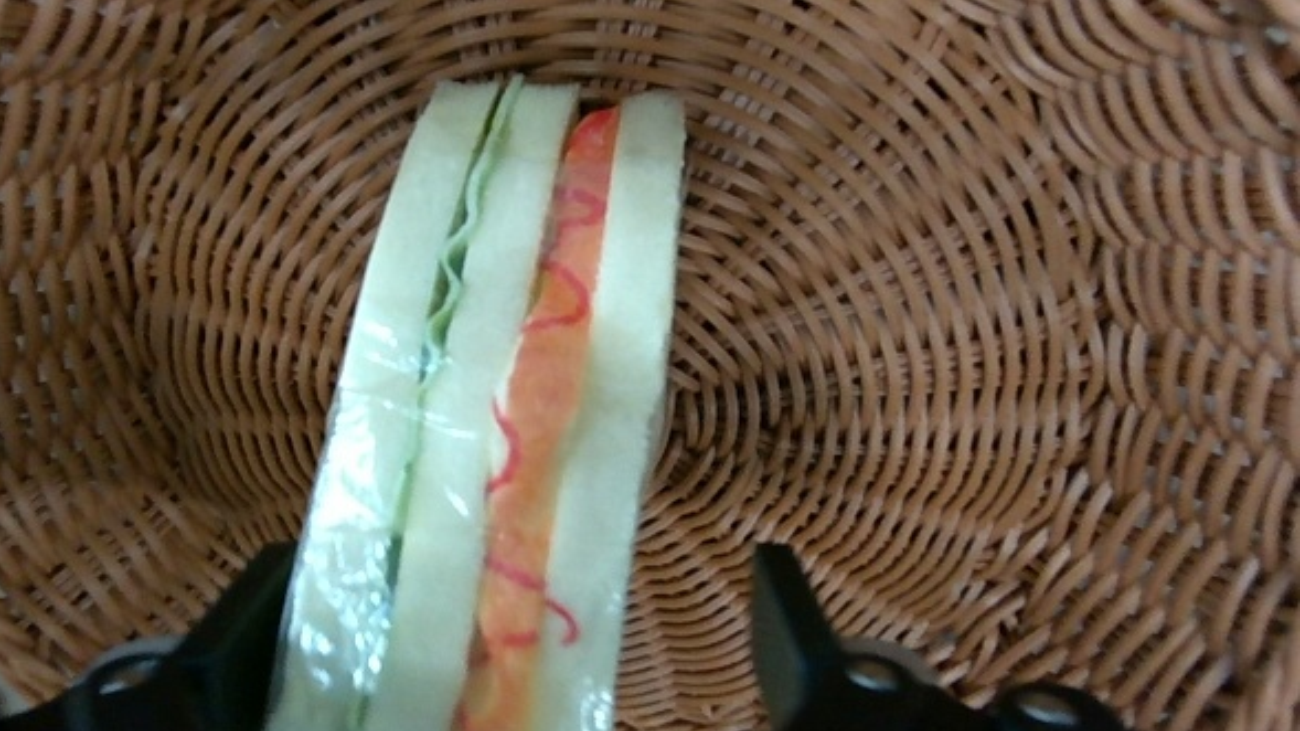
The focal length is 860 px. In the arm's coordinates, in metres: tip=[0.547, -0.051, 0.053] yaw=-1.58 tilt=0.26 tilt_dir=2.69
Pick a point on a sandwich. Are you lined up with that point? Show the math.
Sandwich: pixel (504, 478)
Spot straight below the gripper: (536, 566)
Gap right in the image ~ 0.001 m
Gap up in the image ~ 0.037 m
Image right, in the arm's axes = (cos(yaw), sin(yaw)) = (cos(-1.58), sin(-1.58)) = (-0.009, -1.000)
Image up, in the arm's axes = (-sin(yaw), cos(yaw)) = (1.000, -0.009)
Move = gap right * image right + gap up * image up = 0.001 * (-0.009, -1.000) + 0.037 * (1.000, -0.009) = (0.037, -0.001) m
Goal = tip + move = (0.547, -0.051) + (0.037, -0.001) = (0.584, -0.052) m
Distance to move = sqrt(0.037**2 + (-0.001)**2) = 0.037 m
Lined up (within 0.02 m)? 0.037 >= 0.02, so no
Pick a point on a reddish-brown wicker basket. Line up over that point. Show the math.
Reddish-brown wicker basket: pixel (945, 305)
Spot straight below the gripper: (536, 566)
Gap right in the image ~ 0.082 m
Gap up in the image ~ 0.039 m
Image right, in the arm's axes = (cos(yaw), sin(yaw)) = (cos(-1.58), sin(-1.58)) = (-0.009, -1.000)
Image up, in the arm's axes = (-sin(yaw), cos(yaw)) = (1.000, -0.009)
Move = gap right * image right + gap up * image up = 0.082 * (-0.009, -1.000) + 0.039 * (1.000, -0.009) = (0.038, -0.082) m
Goal = tip + move = (0.547, -0.051) + (0.038, -0.082) = (0.585, -0.133) m
Distance to move = sqrt(0.038**2 + (-0.082)**2) = 0.090 m
Lined up already (within 0.02 m)? 0.090 >= 0.02, so no
